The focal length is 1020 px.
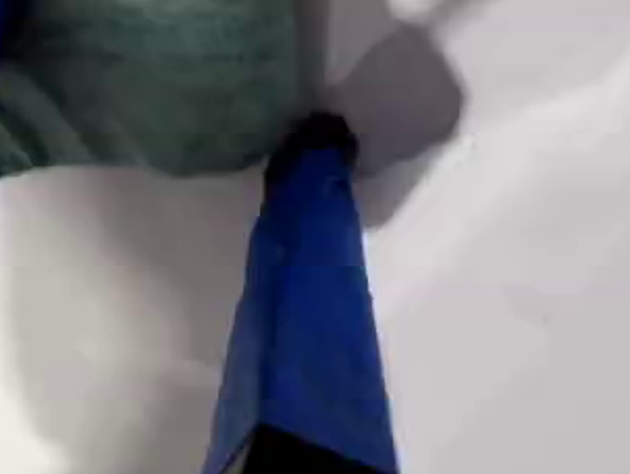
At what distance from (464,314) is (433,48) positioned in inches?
2.38

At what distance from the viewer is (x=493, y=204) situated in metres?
0.187

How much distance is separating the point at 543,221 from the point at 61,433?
0.454ft

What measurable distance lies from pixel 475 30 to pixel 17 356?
0.455 ft

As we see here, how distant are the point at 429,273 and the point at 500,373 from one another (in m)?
0.030

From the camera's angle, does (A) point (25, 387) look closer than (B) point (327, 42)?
No

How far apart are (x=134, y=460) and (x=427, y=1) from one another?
0.492 feet

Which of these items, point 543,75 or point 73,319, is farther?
point 73,319

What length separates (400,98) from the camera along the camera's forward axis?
0.583ft

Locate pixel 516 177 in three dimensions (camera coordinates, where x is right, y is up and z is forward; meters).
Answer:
(0.036, 0.011, 0.183)

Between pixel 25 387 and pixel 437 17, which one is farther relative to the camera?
pixel 25 387

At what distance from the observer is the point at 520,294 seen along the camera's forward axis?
200mm

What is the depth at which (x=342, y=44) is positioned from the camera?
0.172 meters

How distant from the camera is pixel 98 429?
0.837 ft

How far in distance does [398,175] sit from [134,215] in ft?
0.183

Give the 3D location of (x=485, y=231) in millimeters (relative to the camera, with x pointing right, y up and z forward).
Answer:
(32, 1, 192)

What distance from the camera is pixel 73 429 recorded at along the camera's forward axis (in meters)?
0.257

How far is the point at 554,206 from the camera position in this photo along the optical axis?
185mm

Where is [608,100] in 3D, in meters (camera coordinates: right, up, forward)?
(0.048, 0.023, 0.170)

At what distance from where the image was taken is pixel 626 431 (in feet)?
0.720

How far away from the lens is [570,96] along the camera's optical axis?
0.559 ft
